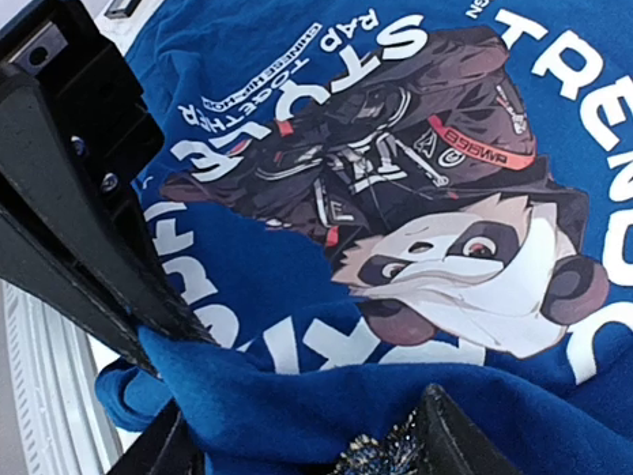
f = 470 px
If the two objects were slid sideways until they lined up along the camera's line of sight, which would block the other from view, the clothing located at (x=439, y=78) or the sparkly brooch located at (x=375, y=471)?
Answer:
The sparkly brooch
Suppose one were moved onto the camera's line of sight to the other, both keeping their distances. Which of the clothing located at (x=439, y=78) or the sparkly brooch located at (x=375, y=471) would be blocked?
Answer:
The clothing
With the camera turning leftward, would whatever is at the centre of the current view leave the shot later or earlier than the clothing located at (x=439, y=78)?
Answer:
Later
